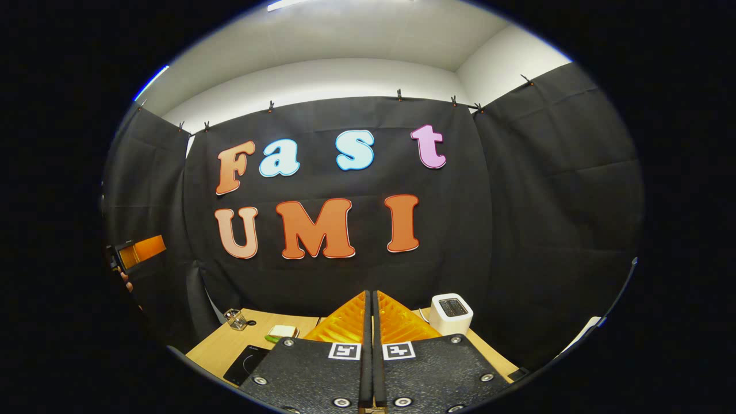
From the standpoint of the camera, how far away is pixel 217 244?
76.6 cm

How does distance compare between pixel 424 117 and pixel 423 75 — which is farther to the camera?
pixel 423 75

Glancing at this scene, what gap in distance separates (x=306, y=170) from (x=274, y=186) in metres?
0.185

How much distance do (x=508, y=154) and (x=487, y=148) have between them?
0.560 ft

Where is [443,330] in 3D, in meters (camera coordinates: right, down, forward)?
(0.248, 0.452, 0.457)

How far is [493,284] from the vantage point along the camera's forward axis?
760 millimetres

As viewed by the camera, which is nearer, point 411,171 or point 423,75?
point 411,171

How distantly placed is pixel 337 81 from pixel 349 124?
648mm

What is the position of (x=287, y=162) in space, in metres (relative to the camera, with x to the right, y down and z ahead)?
(-0.398, -0.272, 0.813)

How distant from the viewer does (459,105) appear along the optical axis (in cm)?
90.9

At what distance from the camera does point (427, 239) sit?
83.1 centimetres

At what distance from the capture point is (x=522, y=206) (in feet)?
2.185

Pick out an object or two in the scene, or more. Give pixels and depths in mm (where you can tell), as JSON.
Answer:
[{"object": "small glass", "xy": [232, 319]}, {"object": "white toaster", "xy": [452, 312], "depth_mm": 486}, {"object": "wooden bench", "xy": [218, 348]}]

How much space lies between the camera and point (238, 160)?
794 millimetres

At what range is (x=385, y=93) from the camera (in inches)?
42.97

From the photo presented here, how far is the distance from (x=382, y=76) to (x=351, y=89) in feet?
1.084

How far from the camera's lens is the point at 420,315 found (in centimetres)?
68.4
